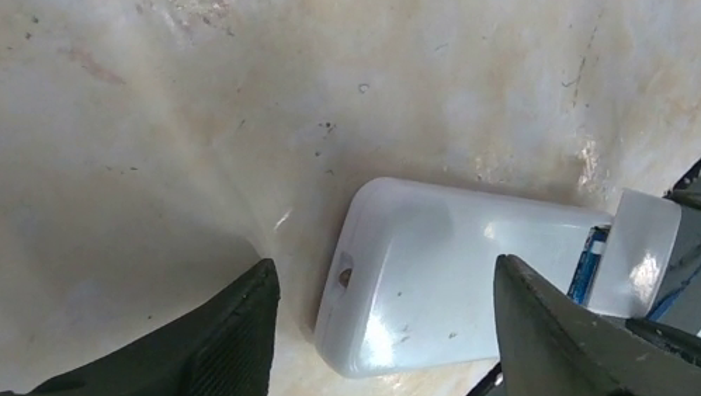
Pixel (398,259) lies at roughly 15.7 cm from the camera.
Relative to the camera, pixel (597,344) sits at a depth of 9.0 cm.
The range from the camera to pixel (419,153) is 17.2 cm.
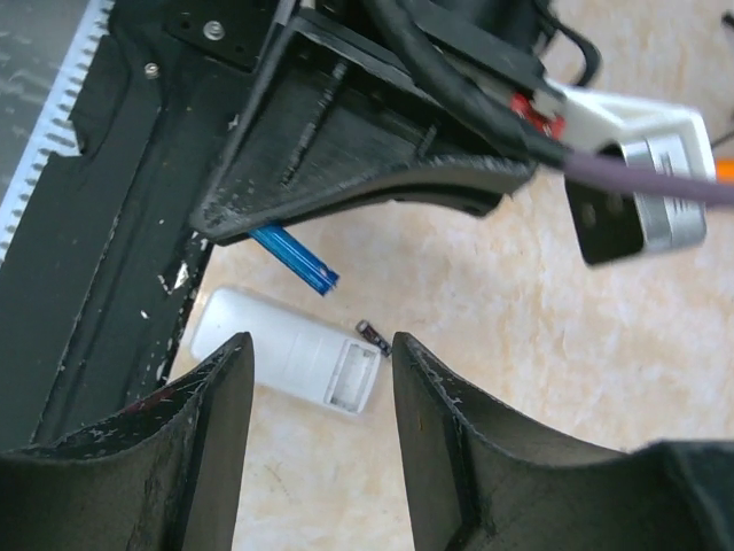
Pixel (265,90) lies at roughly 17.5 cm from the camera.
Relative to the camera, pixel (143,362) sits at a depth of 32.4 cm.
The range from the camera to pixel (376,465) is 37.6 cm.
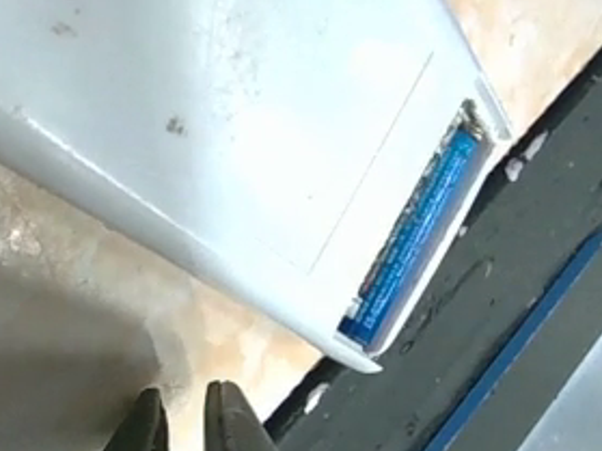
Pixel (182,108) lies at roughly 10.0 cm from the camera.
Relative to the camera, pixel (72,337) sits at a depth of 12.7 cm.
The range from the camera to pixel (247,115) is 10.9 cm.
